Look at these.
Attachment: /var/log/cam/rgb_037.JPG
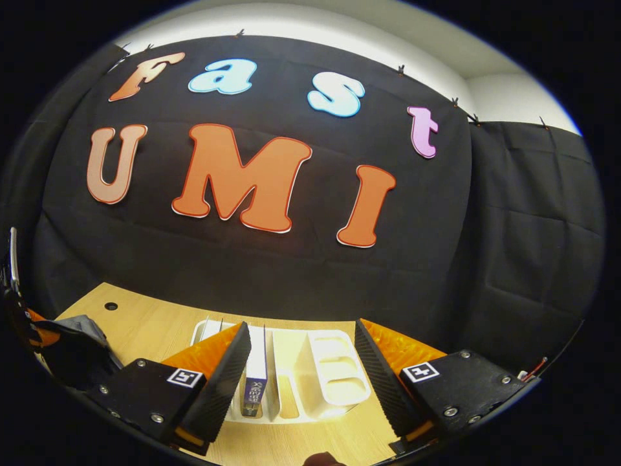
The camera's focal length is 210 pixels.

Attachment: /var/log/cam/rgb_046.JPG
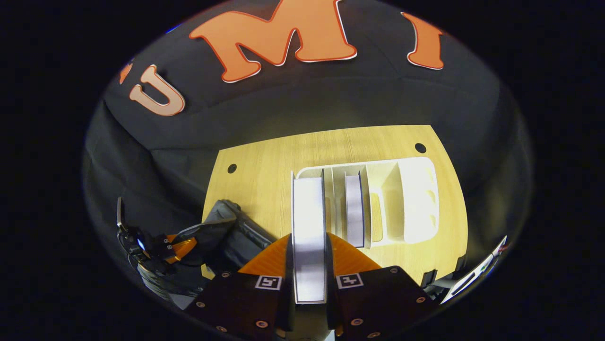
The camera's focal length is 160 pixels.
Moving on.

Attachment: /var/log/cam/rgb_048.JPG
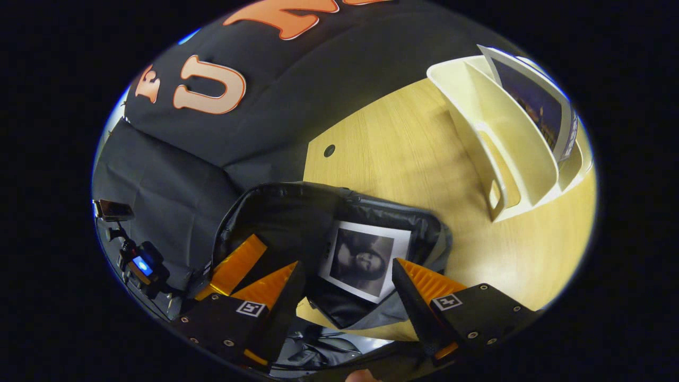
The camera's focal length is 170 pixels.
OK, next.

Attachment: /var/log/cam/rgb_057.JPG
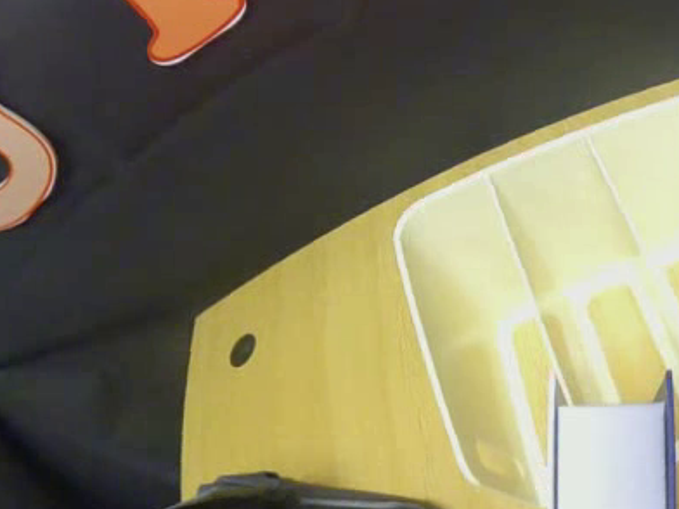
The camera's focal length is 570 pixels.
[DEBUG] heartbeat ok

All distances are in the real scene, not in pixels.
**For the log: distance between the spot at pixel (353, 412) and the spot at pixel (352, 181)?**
About 13.8 inches, straight-line.

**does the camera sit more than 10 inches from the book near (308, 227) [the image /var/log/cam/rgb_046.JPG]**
no

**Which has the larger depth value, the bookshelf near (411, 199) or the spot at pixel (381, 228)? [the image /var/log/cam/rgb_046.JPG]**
The spot at pixel (381, 228), I'd say.

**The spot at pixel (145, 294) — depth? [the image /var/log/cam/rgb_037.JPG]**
About 22.8 inches.

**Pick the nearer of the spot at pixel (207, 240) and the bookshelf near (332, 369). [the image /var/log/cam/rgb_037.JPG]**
The bookshelf near (332, 369) is closest.

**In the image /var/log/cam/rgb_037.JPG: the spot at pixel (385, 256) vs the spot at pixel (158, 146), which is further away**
The spot at pixel (385, 256) lies farther out.

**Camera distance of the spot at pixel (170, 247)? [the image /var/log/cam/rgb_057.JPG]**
The depth is 32.7 inches.

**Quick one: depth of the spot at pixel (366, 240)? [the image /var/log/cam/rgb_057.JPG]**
It's 31.2 inches away.

